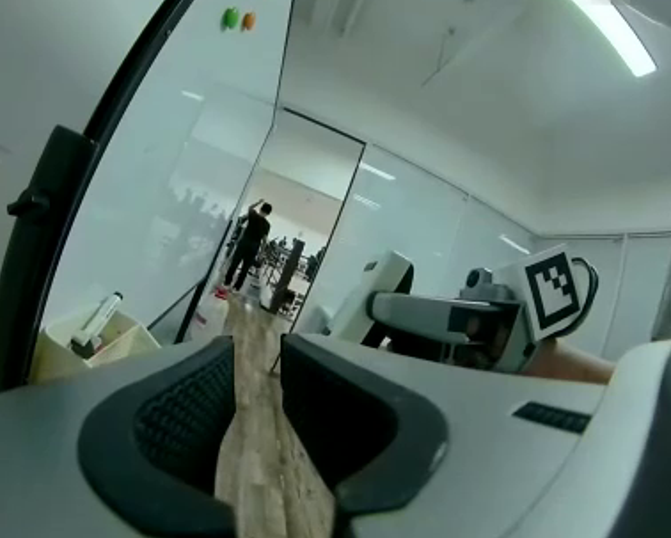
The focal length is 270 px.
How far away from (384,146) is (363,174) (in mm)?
366

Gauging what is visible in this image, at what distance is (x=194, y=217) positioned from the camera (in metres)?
0.525

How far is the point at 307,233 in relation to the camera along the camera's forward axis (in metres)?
3.334

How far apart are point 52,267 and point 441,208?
9.772 ft

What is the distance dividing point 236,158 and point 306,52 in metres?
2.317

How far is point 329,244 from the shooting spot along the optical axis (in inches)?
98.95

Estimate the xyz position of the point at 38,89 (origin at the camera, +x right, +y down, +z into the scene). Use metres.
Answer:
(-0.153, -0.091, 0.063)

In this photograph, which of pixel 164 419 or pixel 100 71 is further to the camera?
pixel 100 71

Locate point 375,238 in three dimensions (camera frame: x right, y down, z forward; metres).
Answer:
(0.381, -0.278, 2.611)

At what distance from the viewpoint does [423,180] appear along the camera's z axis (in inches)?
104.82

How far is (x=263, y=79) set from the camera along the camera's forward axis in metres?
0.566

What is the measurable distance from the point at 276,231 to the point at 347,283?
121.5cm

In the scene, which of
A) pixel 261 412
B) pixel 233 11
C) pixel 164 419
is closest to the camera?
pixel 164 419

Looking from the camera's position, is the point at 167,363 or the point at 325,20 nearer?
the point at 167,363

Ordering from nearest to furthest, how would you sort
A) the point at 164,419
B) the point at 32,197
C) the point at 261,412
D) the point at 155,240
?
the point at 164,419 < the point at 32,197 < the point at 155,240 < the point at 261,412

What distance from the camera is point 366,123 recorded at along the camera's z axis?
243.5cm

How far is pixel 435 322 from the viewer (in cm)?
21.1

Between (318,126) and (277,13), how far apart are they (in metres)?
2.028

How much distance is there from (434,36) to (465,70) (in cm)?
51.6

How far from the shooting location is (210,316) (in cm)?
217.1

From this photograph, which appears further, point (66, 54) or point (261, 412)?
point (261, 412)

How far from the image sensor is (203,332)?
217.4 centimetres

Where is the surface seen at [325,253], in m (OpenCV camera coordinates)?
(-0.086, -0.145, 2.517)
